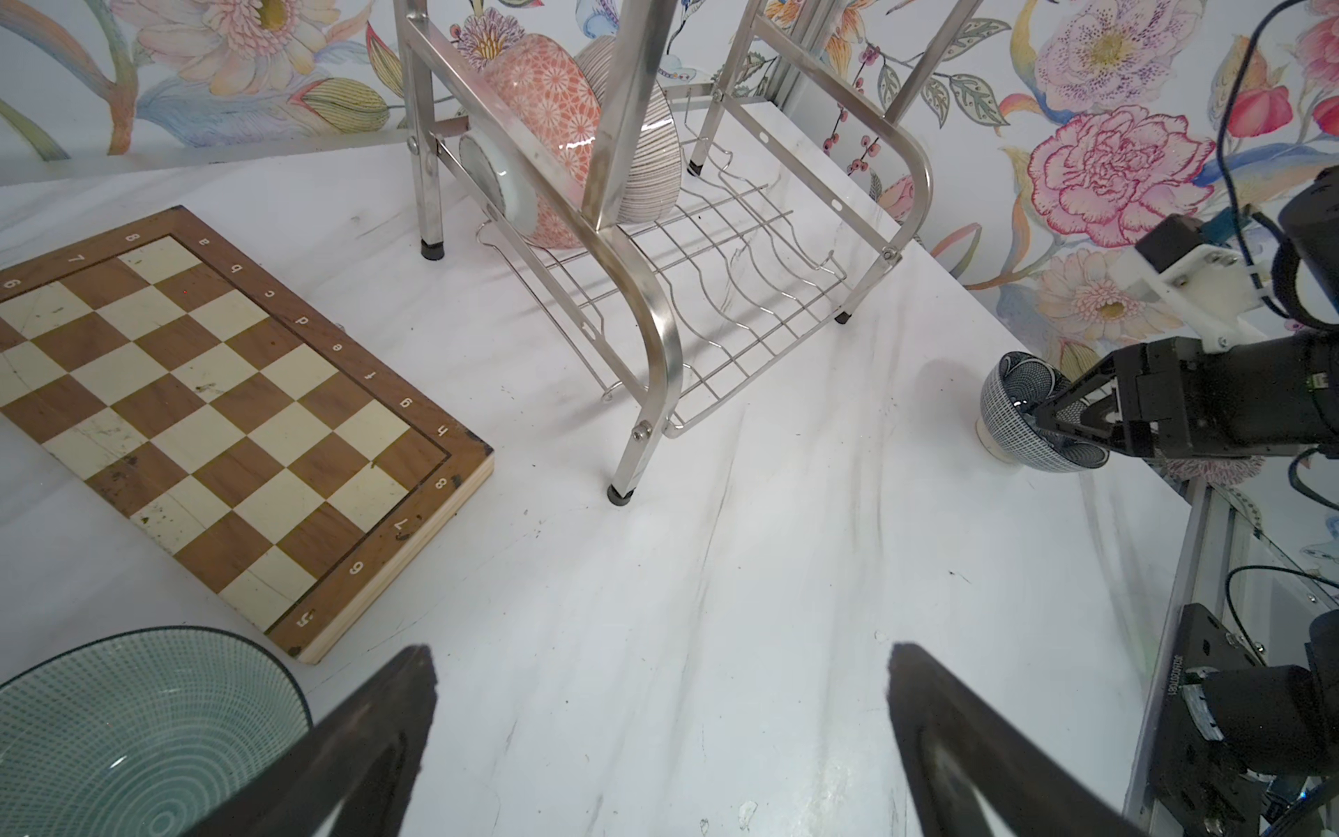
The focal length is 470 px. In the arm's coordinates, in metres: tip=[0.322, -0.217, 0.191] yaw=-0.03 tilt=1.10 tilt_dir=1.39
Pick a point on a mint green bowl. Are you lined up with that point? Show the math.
Mint green bowl: at (130, 731)
Spot straight below the gripper: (553, 726)
Offset right in the picture ≈ -0.158 m
Offset up in the picture ≈ -0.003 m
Picture right, in the arm's axes = (cos(yaw), sin(yaw)) = (cos(-0.03), sin(-0.03)) = (1.000, -0.030)
Picture up, in the arm's axes = (-sin(yaw), cos(yaw)) = (0.030, 1.000)
Move = offset right × picture right + offset up × picture up = -0.158 × (1.000, -0.030) + (-0.003) × (0.030, 1.000) = (-0.158, 0.002) m
New position = tip + move = (0.322, -0.217) + (-0.158, 0.002) = (0.164, -0.215) m
Length of the move = √((-0.158)² + 0.002²) = 0.158 m
Lined up (within 0.02 m)? 0.158 ≥ 0.02, so no
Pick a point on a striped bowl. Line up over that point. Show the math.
Striped bowl: at (655, 173)
Spot straight below the gripper: (553, 726)
Offset right in the picture ≈ 0.018 m
Offset up in the picture ≈ 0.286 m
Picture right, in the arm's axes = (cos(yaw), sin(yaw)) = (cos(-0.03), sin(-0.03)) = (1.000, -0.030)
Picture up, in the arm's axes = (-sin(yaw), cos(yaw)) = (0.030, 1.000)
Move = offset right × picture right + offset up × picture up = 0.018 × (1.000, -0.030) + 0.286 × (0.030, 1.000) = (0.027, 0.285) m
New position = tip + move = (0.322, -0.217) + (0.027, 0.285) = (0.349, 0.068) m
Length of the move = √(0.027² + 0.285²) = 0.286 m
Lined up before the move (within 0.02 m)? 0.286 ≥ 0.02, so no
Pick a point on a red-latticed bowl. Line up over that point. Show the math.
Red-latticed bowl: at (551, 109)
Spot straight below the gripper: (553, 726)
Offset right in the picture ≈ -0.050 m
Offset up in the picture ≈ 0.256 m
Picture right, in the arm's axes = (cos(yaw), sin(yaw)) = (cos(-0.03), sin(-0.03)) = (1.000, -0.030)
Picture up, in the arm's axes = (-sin(yaw), cos(yaw)) = (0.030, 1.000)
Move = offset right × picture right + offset up × picture up = -0.050 × (1.000, -0.030) + 0.256 × (0.030, 1.000) = (-0.042, 0.258) m
New position = tip + move = (0.322, -0.217) + (-0.042, 0.258) = (0.280, 0.041) m
Length of the move = √((-0.042)² + 0.258²) = 0.261 m
Lined up before the move (within 0.02 m)? 0.261 ≥ 0.02, so no
